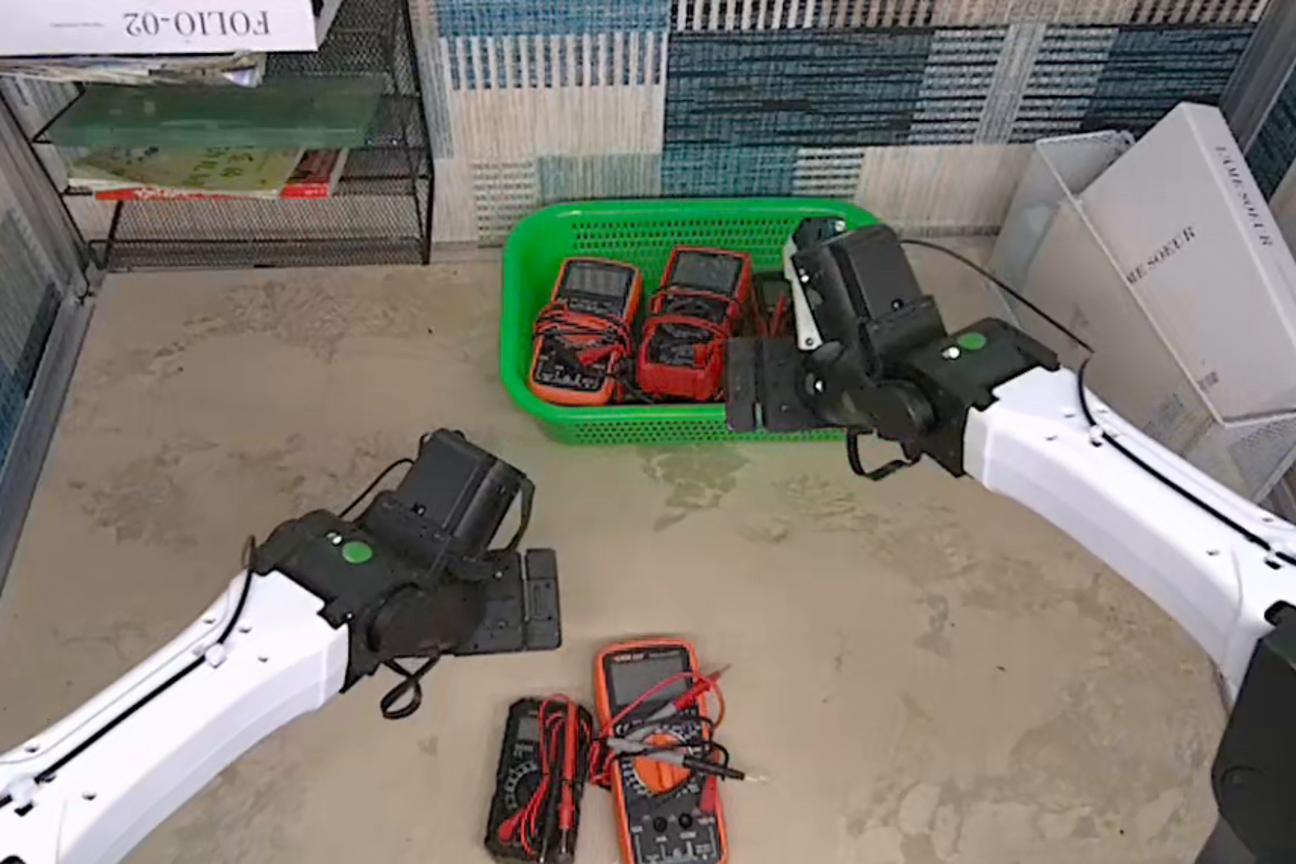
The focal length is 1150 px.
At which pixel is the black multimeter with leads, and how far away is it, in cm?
(548, 746), 85.4 cm
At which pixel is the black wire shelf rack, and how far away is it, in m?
(323, 159), 1.061 m
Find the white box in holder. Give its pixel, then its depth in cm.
(1184, 230), 95.9 cm
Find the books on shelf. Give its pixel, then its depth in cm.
(117, 139), 94.2 cm
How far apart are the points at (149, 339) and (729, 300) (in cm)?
58.3
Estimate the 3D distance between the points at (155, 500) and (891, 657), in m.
0.661
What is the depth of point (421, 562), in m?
0.629
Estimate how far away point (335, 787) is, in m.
0.873
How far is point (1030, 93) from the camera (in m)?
1.139
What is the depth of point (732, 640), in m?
0.953
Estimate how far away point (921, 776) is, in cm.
88.1
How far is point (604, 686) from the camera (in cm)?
87.7
